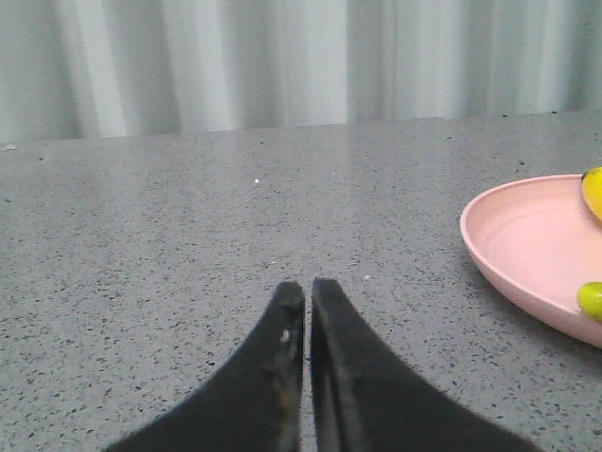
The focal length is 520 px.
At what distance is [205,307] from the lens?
30.3 centimetres

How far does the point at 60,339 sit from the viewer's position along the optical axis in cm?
28.3

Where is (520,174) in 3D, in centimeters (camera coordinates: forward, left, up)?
(47.5, -20.0, 4.7)

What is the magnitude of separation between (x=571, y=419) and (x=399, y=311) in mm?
97

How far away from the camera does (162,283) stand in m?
0.330

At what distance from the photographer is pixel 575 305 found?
276 millimetres

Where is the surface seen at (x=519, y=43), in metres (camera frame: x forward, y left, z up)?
(0.651, -0.276, 0.231)

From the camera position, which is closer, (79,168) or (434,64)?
(79,168)

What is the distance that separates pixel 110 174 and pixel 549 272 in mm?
420

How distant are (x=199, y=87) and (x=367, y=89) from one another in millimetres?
226

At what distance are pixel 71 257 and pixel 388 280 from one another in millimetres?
220

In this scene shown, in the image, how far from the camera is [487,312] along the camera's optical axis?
0.284 metres

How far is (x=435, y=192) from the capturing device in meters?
0.445

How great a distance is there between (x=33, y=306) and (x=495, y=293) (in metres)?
0.269

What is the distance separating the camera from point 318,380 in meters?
0.099

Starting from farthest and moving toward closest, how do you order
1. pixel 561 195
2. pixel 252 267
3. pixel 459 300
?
pixel 561 195 > pixel 252 267 > pixel 459 300

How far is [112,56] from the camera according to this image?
0.663 m

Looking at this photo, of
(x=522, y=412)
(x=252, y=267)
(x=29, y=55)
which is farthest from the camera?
(x=29, y=55)

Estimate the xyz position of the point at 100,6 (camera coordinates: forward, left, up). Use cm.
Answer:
(63.8, 24.8, 27.2)

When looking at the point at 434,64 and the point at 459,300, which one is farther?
the point at 434,64

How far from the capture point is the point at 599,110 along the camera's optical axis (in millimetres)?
676

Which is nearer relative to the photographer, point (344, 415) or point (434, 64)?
point (344, 415)

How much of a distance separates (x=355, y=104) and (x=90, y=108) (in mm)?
354
